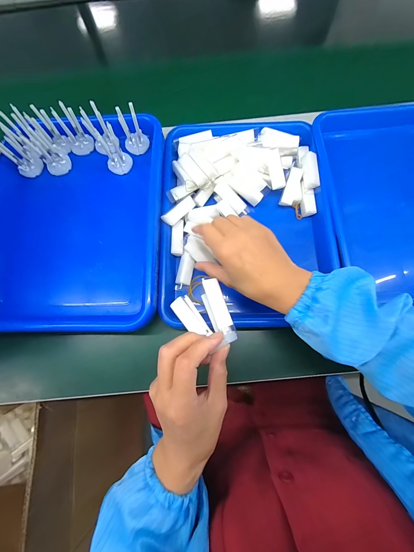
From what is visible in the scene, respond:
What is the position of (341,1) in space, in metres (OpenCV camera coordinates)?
(0.975, -1.988, 1.685)

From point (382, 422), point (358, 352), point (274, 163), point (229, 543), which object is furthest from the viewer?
point (274, 163)

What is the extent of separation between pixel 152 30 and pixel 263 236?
236.8cm

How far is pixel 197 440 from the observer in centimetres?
21.4

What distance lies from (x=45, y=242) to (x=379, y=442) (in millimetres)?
500

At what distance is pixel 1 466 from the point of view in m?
0.49

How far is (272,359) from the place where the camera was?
376 millimetres

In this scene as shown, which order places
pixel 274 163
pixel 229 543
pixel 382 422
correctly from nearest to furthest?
pixel 229 543, pixel 382 422, pixel 274 163

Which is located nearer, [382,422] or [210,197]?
[382,422]

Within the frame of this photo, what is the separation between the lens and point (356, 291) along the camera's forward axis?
238mm

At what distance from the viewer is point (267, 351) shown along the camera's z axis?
38.3 centimetres

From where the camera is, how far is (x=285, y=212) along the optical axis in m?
0.37

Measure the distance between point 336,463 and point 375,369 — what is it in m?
0.10

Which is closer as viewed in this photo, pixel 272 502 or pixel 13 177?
pixel 272 502

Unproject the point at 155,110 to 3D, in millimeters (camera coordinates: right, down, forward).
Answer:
(-505, -1633, 2294)

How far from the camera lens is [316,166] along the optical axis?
35.3cm

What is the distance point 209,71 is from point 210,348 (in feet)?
8.78

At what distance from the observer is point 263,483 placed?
21.3 centimetres

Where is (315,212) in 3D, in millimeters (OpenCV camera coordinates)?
(163, -96, 351)

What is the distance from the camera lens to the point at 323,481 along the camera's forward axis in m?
0.20

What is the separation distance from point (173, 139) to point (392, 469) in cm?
47.7

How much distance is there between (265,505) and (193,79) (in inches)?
110.11

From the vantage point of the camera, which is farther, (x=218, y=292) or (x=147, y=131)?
(x=147, y=131)
